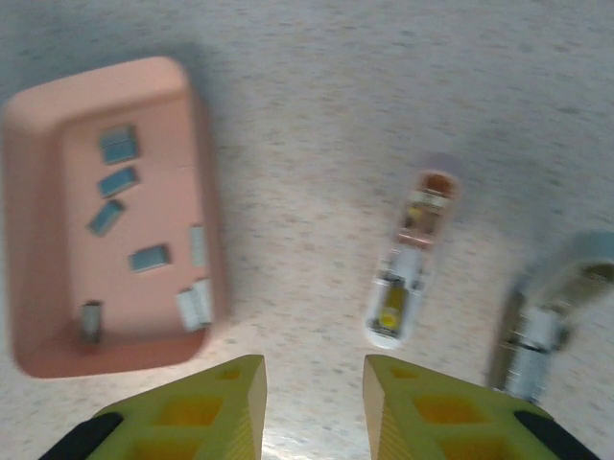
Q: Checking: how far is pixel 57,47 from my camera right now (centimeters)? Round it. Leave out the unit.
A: 29
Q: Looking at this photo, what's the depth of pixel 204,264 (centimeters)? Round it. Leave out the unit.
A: 25
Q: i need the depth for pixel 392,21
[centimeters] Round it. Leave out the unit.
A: 24
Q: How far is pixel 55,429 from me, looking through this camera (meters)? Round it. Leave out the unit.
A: 0.26
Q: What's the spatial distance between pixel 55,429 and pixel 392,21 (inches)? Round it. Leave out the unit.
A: 14
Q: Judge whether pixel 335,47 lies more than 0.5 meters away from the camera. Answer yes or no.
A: no
